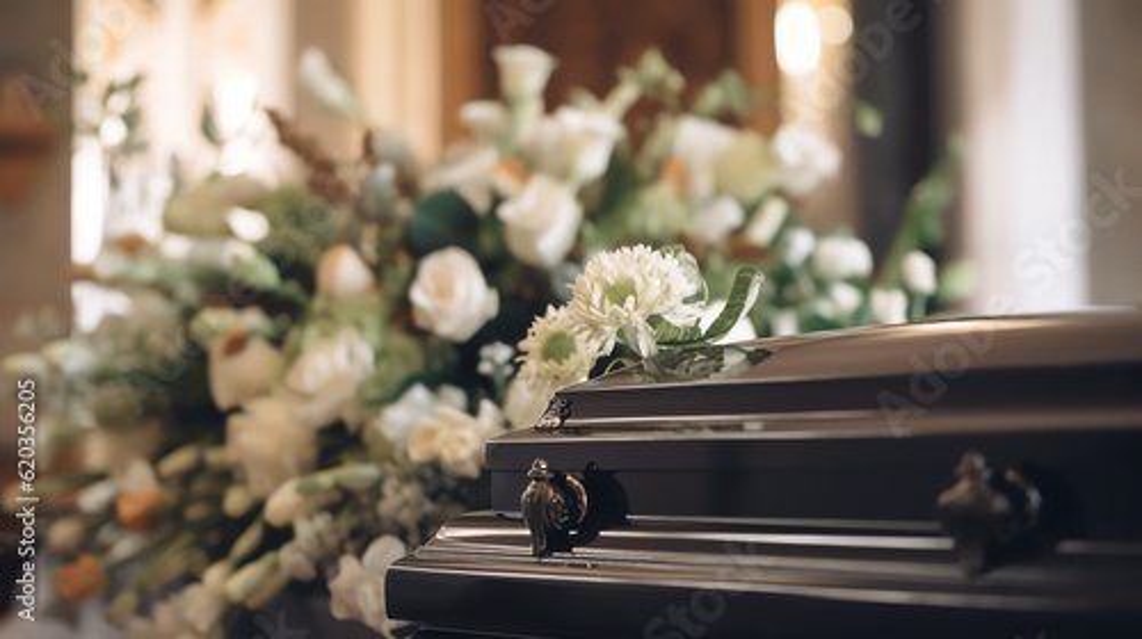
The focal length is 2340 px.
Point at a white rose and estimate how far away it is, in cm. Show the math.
Location: (270, 443)
Endpoints: (247, 402), (286, 480)
Apparent size = sqrt((286 - 247)^2 + (480 - 402)^2) = 87 px
True size ≈ 7.6 cm
Distance = focal length * true size / apparent size = 2340 * 7.6 / 87 = 204.4 cm
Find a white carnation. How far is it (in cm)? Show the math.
Location: (636, 295)
Endpoints: (569, 309), (700, 281)
Apparent size = sqrt((700 - 569)^2 + (309 - 281)^2) = 134 px
True size ≈ 8.9 cm
Distance = focal length * true size / apparent size = 2340 * 8.9 / 134 = 155.4 cm
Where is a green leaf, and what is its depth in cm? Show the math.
Location: (736, 302)
Endpoints: (711, 341), (759, 270)
Apparent size = sqrt((759 - 711)^2 + (341 - 270)^2) = 86 px
True size ≈ 5.9 cm
Distance = focal length * true size / apparent size = 2340 * 5.9 / 86 = 160.5 cm
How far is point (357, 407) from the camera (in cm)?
202.0
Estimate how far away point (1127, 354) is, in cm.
125.7
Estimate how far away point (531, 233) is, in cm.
205.0
